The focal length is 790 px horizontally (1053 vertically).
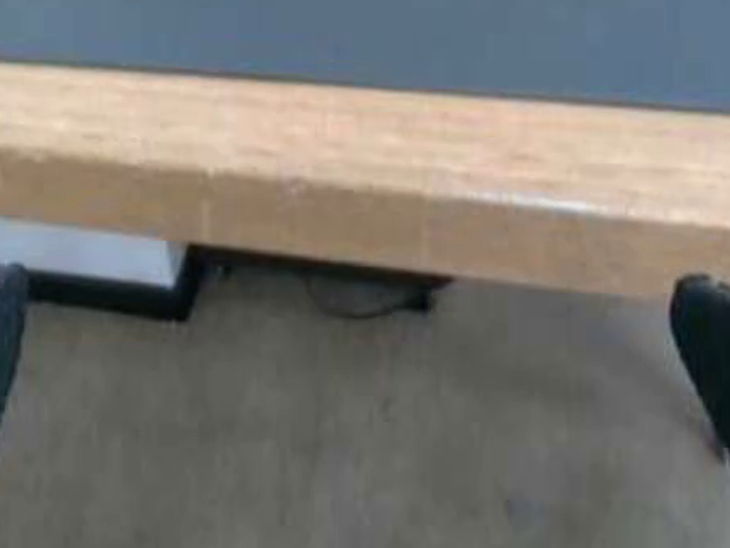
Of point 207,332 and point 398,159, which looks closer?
point 398,159

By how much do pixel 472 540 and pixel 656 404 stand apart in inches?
12.04

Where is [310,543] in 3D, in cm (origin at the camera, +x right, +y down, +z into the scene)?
(-6.9, 24.5, 94.3)

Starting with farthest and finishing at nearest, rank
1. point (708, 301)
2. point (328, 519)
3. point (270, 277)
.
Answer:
point (270, 277) → point (328, 519) → point (708, 301)

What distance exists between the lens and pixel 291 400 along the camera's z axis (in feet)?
3.51

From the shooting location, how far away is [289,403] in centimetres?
106.6

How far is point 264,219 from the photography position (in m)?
0.20

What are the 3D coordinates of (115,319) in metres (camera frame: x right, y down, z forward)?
(-0.381, 0.052, 1.145)

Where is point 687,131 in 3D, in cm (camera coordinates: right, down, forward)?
(7.5, -2.5, 19.4)

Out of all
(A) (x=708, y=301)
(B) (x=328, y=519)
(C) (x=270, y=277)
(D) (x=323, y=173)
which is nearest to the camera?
(A) (x=708, y=301)

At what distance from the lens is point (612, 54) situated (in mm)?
214

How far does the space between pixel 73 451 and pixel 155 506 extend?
140mm

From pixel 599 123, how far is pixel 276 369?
0.93m

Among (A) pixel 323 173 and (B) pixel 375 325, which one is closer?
(A) pixel 323 173

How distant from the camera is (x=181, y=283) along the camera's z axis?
3.738 ft

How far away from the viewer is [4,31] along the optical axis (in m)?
0.24

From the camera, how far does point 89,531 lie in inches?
36.98

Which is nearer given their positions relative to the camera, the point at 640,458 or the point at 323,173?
the point at 323,173

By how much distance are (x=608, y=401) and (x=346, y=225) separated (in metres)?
0.96

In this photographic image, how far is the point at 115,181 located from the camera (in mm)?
200

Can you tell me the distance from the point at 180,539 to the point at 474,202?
0.84 m

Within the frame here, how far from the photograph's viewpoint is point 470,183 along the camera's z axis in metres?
0.19

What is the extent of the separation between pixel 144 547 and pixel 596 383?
2.035ft
